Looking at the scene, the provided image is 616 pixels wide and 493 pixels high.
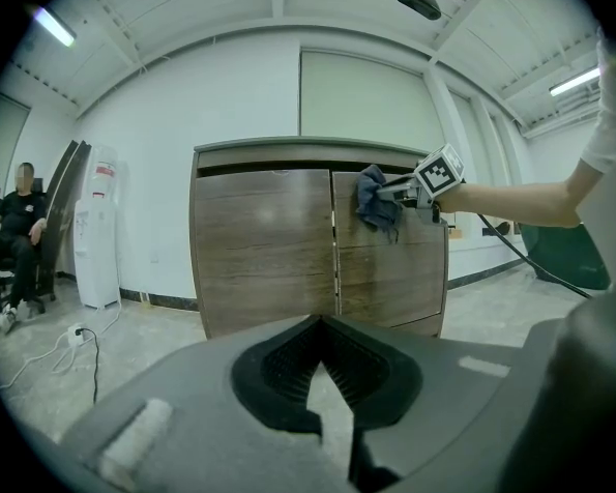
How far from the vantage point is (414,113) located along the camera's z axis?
1.024 meters

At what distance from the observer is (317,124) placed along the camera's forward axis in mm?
995

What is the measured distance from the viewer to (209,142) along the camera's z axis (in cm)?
83.7

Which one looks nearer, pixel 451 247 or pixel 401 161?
pixel 401 161

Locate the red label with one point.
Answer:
(104, 171)

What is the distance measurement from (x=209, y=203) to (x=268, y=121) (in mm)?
886

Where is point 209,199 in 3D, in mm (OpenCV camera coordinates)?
(-252, -118, 354)

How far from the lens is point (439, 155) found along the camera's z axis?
191 mm

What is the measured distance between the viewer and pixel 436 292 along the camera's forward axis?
1.292 feet

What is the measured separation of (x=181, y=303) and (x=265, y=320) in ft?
3.033

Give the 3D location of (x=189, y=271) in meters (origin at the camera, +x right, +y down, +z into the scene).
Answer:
(-0.763, 0.169, 0.876)

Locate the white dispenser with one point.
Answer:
(95, 236)

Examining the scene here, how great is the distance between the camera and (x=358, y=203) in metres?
0.366

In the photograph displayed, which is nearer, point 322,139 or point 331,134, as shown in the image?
point 322,139

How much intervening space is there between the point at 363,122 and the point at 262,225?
127.9 centimetres

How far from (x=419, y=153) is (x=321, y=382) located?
80.4 centimetres

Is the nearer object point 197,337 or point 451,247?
point 197,337

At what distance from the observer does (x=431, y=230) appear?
381 mm

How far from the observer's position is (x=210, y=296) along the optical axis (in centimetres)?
36.5
